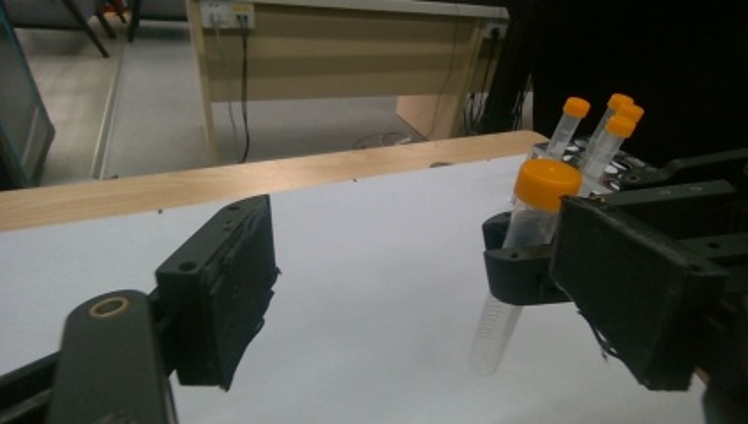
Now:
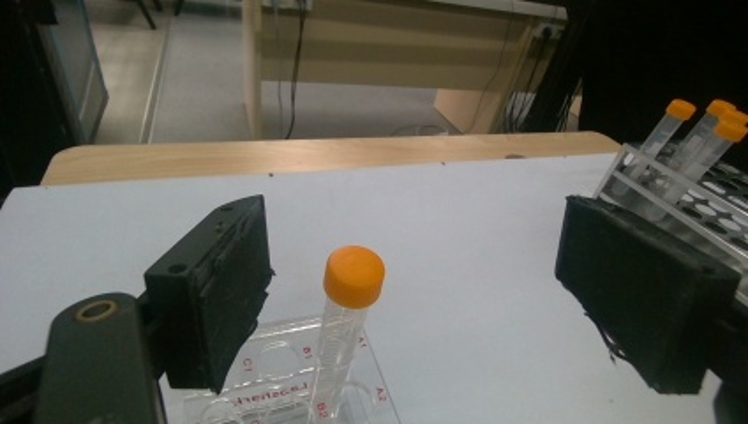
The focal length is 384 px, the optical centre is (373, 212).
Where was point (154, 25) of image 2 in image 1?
[106, 53]
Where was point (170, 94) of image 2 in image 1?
[124, 123]
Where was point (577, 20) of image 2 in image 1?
[519, 18]
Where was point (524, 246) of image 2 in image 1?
[429, 263]
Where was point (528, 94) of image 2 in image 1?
[483, 93]
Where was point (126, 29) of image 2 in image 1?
[76, 59]
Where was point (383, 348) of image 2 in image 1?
[248, 399]
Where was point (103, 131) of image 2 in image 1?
[50, 167]
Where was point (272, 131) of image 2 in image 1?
[228, 154]
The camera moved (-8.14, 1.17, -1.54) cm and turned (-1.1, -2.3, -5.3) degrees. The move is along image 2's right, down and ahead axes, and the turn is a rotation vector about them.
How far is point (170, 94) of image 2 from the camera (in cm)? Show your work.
Match in image 1: (124, 123)
Lens distortion: small
With the camera's turn undone = (124, 123) rotated by (1.1, 2.3, 5.3) degrees = (153, 96)
Shift in x = 153 - 170 = -17 px
Pixels from centre = 153 - 373 = -220 px
Depth = (focal length * move right - pixels from centre * move ahead) / shift = (384 * (-8.14) - (-220) * (-1.54)) / (-17) = (-3125.76 - 338.8) / (-17) = -3464.56 / (-17) = 203.8 cm
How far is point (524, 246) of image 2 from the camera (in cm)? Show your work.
Match in image 1: (429, 263)
Lens distortion: small
With the camera's turn undone = (429, 263) rotated by (1.1, 2.3, 5.3) degrees = (440, 262)
Shift in x = 440 - 524 = -84 px
Pixels from centre = 440 - 373 = 67 px
Depth = (focal length * move right - pixels from centre * move ahead) / shift = (384 * (-8.14) - 67 * (-1.54)) / (-84) = (-3125.76 - (-103.18)) / (-84) = -3022.58 / (-84) = 36.0 cm
